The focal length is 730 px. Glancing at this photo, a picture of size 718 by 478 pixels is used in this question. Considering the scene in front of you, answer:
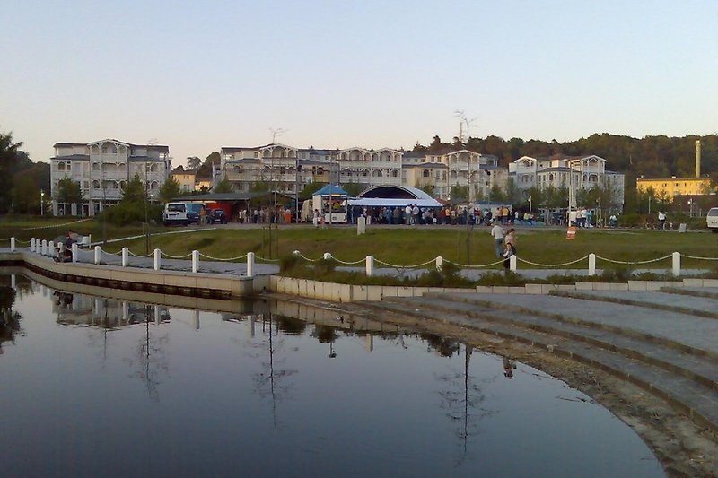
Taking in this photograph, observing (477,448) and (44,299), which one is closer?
(477,448)

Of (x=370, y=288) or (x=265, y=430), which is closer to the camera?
(x=265, y=430)

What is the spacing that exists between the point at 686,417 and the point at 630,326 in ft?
15.9

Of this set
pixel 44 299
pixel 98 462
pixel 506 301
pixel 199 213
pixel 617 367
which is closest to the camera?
pixel 98 462

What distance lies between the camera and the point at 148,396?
36.6 feet

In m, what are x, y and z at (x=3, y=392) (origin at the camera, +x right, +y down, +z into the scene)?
(-5.61, 2.42, 11.50)

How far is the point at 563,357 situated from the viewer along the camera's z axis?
13.1 m

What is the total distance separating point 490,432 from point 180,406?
14.6 ft

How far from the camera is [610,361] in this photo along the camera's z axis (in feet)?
39.4

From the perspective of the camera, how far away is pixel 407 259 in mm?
27734

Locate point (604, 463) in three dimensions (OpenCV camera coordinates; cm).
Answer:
(271, 247, 805)

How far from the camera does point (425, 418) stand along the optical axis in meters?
9.87

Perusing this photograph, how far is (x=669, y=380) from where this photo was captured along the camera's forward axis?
10625 millimetres

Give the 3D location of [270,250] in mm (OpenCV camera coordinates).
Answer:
(-3754, 495, 31000)

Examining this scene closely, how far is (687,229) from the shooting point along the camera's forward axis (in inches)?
1918

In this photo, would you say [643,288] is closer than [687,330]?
No

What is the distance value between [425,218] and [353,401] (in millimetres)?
41401

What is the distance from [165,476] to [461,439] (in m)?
3.53

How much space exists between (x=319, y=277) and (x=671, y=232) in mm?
27502

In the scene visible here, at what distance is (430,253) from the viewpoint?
28.4m

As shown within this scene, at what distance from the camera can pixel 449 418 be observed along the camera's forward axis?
988cm

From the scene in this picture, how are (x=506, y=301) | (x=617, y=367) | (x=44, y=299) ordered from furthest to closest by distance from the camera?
(x=44, y=299)
(x=506, y=301)
(x=617, y=367)

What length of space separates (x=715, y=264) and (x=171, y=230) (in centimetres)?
3110
